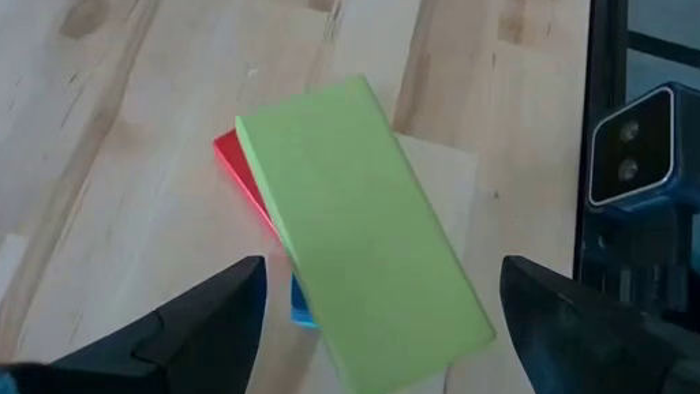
[request] I'd like the distance from the camera to the spot at pixel <225, 288>. Report lengths in centimetres. Reply in plain English.
[reply] The distance from the camera to the spot at pixel <225, 288> is 8 cm.
[request] Please compute the straight-line distance between the spot at pixel <225, 288> and the spot at pixel <71, 142>. Report lengths in centimetres. Reply in plain English.
[reply] The 3D distance between the spot at pixel <225, 288> and the spot at pixel <71, 142> comes to 15 cm.
[request] What's the range from the camera to the spot at pixel <49, 122> (centimetres)? Reply in plain English.
[reply] The estimated depth of the spot at pixel <49, 122> from the camera is 19 cm.
[request] Who's closer to the camera, the green bar at <363, 236> or the spot at pixel <40, 281>? Reply in plain English.
[reply] Of the two, the green bar at <363, 236> and the spot at pixel <40, 281>, the one nearest the camera is the green bar at <363, 236>.
[request] How far away from the viewer does the spot at pixel <390, 371> sit (centimetres)? Reply in plain English.
[reply] The z-distance from the camera to the spot at pixel <390, 371> is 8 cm.
